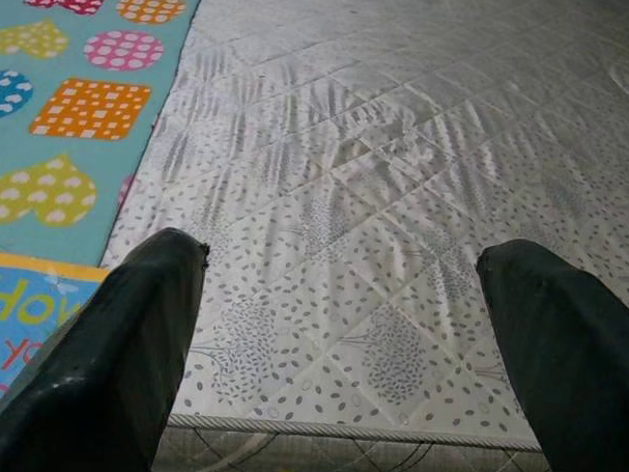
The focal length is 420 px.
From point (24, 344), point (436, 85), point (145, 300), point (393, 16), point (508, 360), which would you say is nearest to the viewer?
point (145, 300)

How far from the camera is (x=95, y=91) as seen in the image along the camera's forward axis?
0.618 meters

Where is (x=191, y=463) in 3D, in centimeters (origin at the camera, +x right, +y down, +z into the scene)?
(-10.6, 19.6, 36.7)

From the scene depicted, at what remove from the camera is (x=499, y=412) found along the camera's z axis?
0.403 meters

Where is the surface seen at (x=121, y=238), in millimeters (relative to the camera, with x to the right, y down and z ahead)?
(-212, 2, 466)

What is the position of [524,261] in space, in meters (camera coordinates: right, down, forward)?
(0.042, 0.005, 0.085)

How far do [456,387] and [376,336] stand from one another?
0.291 ft

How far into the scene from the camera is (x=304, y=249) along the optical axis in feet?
1.605

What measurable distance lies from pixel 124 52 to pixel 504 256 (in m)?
0.759

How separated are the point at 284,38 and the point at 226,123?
286mm

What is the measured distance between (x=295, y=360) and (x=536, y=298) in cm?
34.7

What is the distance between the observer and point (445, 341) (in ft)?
1.444

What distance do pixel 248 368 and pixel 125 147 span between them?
34.2 centimetres

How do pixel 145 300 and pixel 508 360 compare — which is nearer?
pixel 145 300

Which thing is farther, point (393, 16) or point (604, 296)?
point (393, 16)

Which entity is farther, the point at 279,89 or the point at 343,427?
the point at 279,89

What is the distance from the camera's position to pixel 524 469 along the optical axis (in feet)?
1.270

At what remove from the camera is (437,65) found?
816 millimetres

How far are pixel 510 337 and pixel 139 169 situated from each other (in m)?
0.524

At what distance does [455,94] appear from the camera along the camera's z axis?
29.78 inches

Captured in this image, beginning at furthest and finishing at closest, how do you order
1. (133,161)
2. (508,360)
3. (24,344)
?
(133,161)
(24,344)
(508,360)

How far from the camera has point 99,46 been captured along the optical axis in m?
0.695

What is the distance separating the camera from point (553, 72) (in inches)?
34.38
